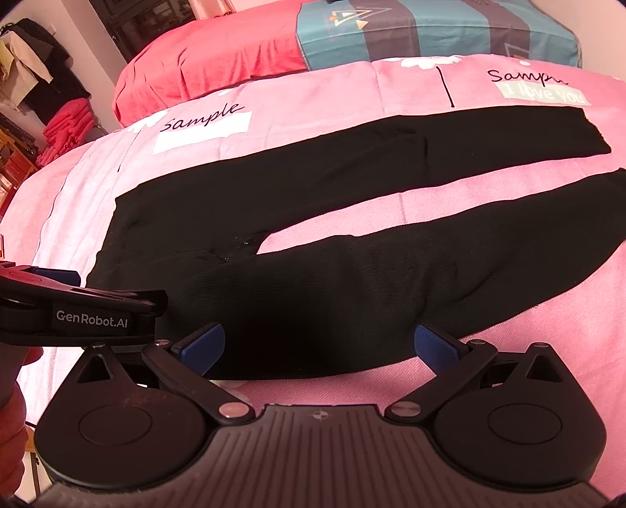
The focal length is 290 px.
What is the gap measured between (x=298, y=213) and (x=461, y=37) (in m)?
0.847

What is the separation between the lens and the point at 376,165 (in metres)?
0.325

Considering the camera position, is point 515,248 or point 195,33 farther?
point 195,33

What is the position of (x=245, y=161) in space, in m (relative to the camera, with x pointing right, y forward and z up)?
(-0.103, 0.384, 0.128)

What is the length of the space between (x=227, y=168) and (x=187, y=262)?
14.8 centimetres

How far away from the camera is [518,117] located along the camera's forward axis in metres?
0.306

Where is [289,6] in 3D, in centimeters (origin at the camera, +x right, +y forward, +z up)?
(-12.9, 90.2, 105.0)

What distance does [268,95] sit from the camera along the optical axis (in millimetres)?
444

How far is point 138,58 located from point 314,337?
1.344 m

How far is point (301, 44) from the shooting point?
28.87 inches

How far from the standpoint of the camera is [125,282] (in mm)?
326

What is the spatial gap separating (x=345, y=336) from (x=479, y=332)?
110 mm

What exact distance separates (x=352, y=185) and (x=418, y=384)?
0.717 feet

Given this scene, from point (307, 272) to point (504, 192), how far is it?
229mm

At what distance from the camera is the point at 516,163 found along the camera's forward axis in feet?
0.918

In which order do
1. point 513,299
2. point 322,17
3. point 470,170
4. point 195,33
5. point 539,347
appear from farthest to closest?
point 195,33 → point 322,17 → point 470,170 → point 513,299 → point 539,347

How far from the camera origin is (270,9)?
923mm

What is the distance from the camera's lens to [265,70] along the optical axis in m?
0.809

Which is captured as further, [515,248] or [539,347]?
[515,248]

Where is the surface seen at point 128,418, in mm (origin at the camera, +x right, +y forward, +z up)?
(-41, 45, -35)

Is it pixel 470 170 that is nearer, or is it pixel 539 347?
pixel 539 347

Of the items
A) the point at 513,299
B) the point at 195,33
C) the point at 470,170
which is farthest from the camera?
the point at 195,33

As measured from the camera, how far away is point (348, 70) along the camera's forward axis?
1.446 feet
